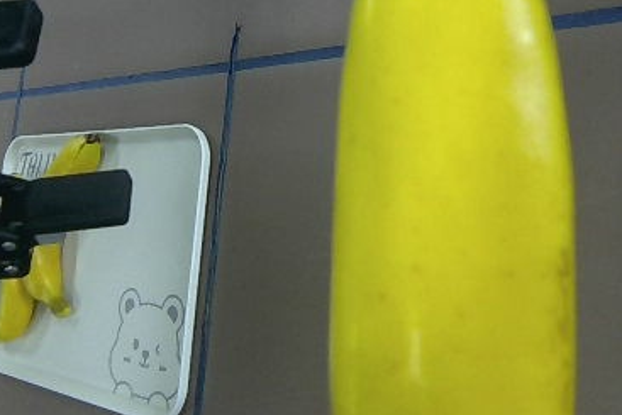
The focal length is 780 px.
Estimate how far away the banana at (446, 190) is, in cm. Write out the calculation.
Physical size ≈ 3.8 cm
Opposite edges: (336, 190), (572, 190)
Apparent size = 572 - 336 = 236 px
Distance from the camera = focal length · physical size / apparent size = 780 · 3.8 / 236 = 12.6 cm
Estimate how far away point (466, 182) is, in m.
0.12
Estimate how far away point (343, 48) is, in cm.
63.4
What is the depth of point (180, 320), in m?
0.70
